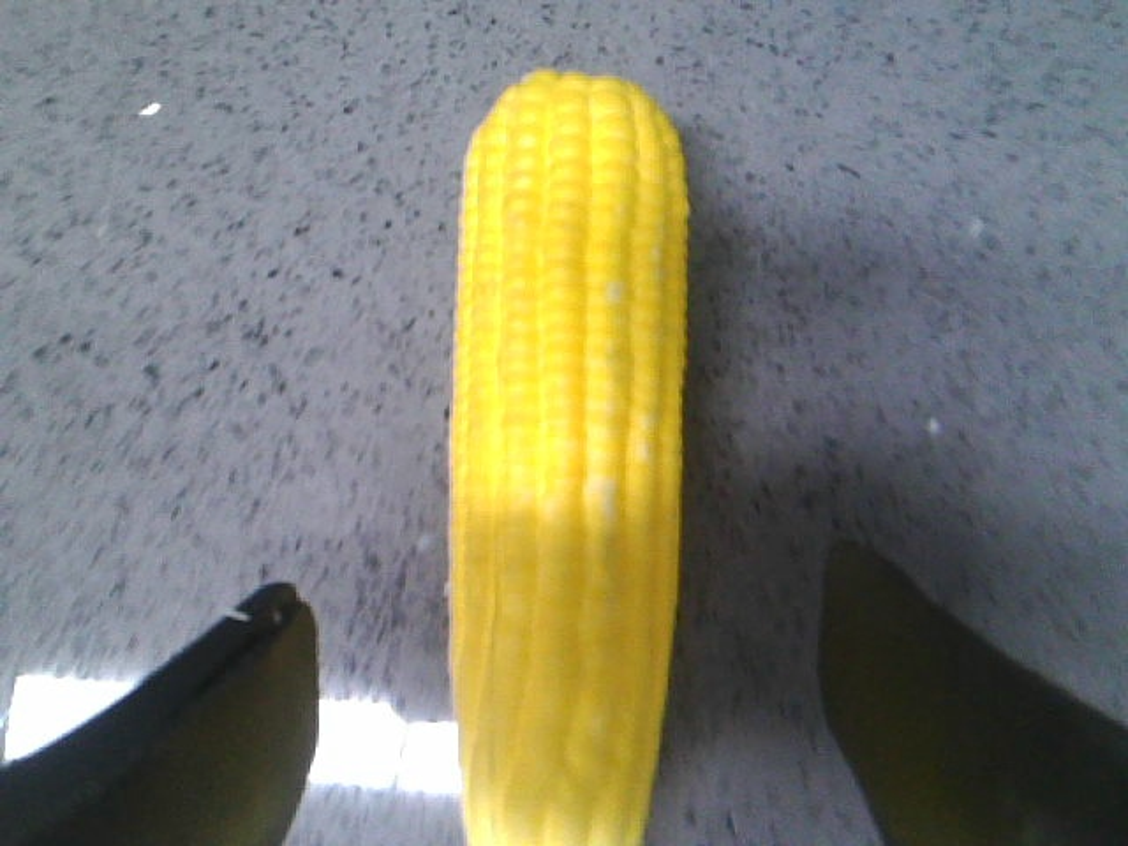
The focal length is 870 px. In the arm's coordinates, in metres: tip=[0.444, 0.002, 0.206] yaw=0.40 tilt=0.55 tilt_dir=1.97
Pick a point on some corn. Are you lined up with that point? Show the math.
Corn: at (570, 335)
Spot straight below the gripper: (579, 622)
Error right in the image ≈ 0.000 m
Error up in the image ≈ 0.053 m
Image right, in the arm's axes = (cos(yaw), sin(yaw)) = (cos(0.40), sin(0.40)) = (0.921, 0.389)
Image up, in the arm's axes = (-sin(yaw), cos(yaw)) = (-0.389, 0.921)
Move = error right × image right + error up × image up = 0.000 × (0.921, 0.389) + 0.053 × (-0.389, 0.921) = (-0.021, 0.049) m
Goal = tip + move = (0.444, 0.002) + (-0.021, 0.049) = (0.423, 0.051) m
Length of the move = √((-0.021)² + 0.049²) = 0.053 m
Lined up (within 0.02 m)? 0.053 ≥ 0.02, so no
